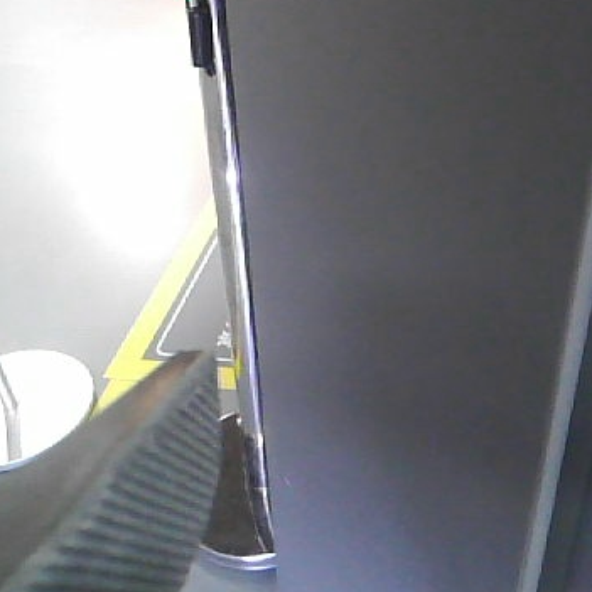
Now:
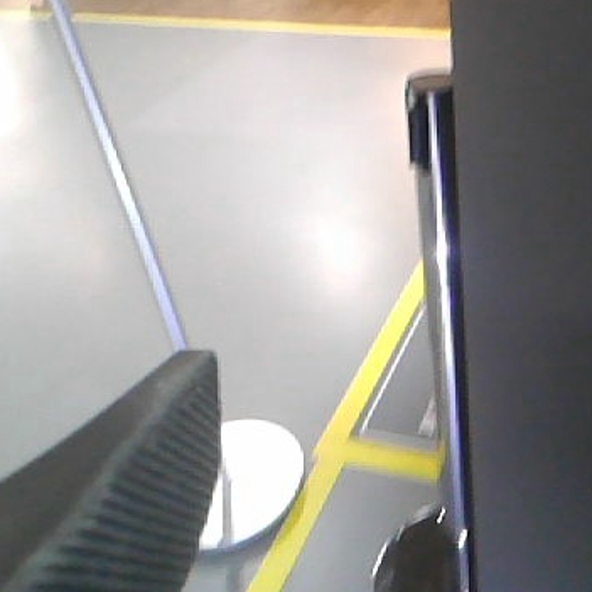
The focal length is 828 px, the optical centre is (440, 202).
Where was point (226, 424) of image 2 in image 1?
[8, 355]
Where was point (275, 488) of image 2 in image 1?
[64, 409]
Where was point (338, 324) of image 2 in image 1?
[127, 253]
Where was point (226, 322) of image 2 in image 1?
[1, 256]
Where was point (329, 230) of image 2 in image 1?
[115, 161]
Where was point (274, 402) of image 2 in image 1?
[58, 331]
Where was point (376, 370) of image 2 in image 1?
[170, 294]
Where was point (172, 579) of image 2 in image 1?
on the gripper
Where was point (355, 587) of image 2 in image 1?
hidden
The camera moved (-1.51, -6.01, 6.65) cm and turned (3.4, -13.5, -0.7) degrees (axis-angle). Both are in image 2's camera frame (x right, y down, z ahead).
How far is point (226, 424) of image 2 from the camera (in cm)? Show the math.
In image 1: (8, 355)
Lens distortion: small
Corrected for the turn = (8, 355) rotated by (-3.4, 13.5, 0.7) degrees = (227, 387)
Disparity in y = 387 − 424 = -37 px
Pixels from centre = 387 − 202 = 185 px
Depth = (focal length × move down − pixels from centre × move ahead) / disparity = (828 × (-6.01) − 185 × 6.65) / (-37) = (-4976.28 − 1230.25) / (-37) = -6206.53 / (-37) = 167.7 cm
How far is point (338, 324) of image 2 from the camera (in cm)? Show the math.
In image 1: (127, 253)
Lens distortion: small
Corrected for the turn = (127, 253) rotated by (-3.4, 13.5, 0.7) degrees = (333, 296)
Disparity in y = 296 − 324 = -28 px
Pixels from centre = 296 − 202 = 94 px
Depth = (focal length × move down − pixels from centre × move ahead) / disparity = (828 × (-6.01) − 94 × 6.65) / (-28) = (-4976.28 − 625.1) / (-28) = -5601.38 / (-28) = 200.0 cm
